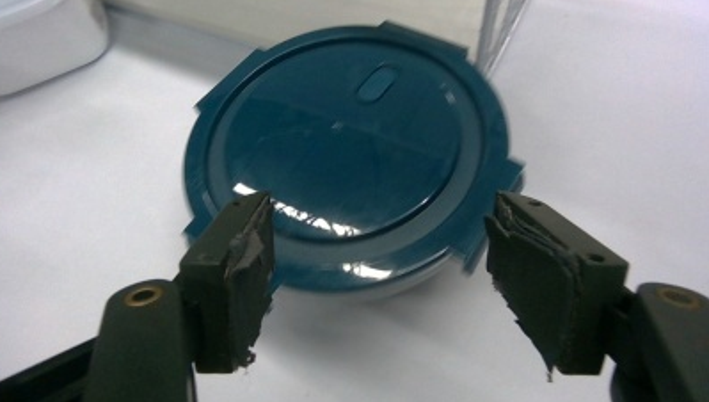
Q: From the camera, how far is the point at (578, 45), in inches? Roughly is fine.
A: approximately 11 inches
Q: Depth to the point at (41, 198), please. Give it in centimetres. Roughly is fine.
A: approximately 27 centimetres
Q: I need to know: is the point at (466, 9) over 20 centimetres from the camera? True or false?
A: true
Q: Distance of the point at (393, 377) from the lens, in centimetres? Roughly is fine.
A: approximately 19 centimetres
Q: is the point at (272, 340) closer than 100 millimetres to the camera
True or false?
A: false
